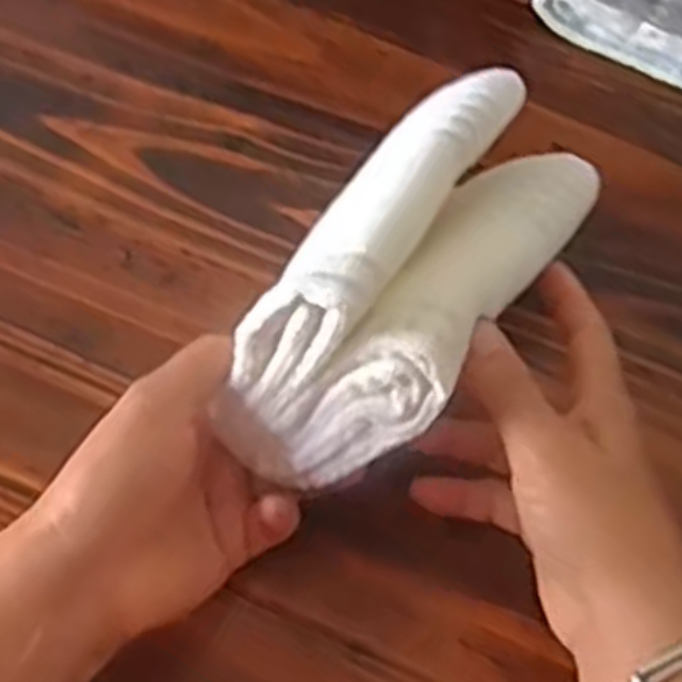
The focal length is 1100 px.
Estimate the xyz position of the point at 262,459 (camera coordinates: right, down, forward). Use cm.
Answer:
(-2.9, 4.4, 41.9)

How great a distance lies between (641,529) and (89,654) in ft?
0.63

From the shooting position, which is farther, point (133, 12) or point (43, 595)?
point (133, 12)

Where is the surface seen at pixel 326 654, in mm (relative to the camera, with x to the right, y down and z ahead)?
(-5, 122, 439)

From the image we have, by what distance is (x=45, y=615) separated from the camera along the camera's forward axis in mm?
378

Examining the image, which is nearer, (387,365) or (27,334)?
(387,365)

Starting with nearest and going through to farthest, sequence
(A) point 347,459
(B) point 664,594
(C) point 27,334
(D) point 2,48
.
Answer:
(B) point 664,594
(A) point 347,459
(C) point 27,334
(D) point 2,48

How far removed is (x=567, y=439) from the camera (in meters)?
0.38

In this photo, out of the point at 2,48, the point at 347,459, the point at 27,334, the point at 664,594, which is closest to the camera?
the point at 664,594

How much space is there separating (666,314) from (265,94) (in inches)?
9.48

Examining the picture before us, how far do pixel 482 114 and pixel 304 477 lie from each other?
15.9 centimetres

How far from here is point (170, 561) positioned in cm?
40.1

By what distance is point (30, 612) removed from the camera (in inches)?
14.83

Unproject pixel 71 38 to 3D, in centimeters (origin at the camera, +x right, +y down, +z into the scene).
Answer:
(-14.7, -16.6, 60.4)

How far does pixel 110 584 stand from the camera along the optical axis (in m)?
0.39

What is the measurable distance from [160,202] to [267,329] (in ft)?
0.63

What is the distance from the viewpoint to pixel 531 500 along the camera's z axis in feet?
1.25

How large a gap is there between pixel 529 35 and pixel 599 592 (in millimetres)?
350

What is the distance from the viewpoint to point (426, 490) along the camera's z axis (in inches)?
17.42

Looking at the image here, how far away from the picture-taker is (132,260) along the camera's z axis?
20.89 inches

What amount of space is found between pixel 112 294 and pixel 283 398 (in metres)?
0.16

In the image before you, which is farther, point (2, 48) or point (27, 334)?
point (2, 48)

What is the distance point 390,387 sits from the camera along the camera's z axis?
14.67 inches
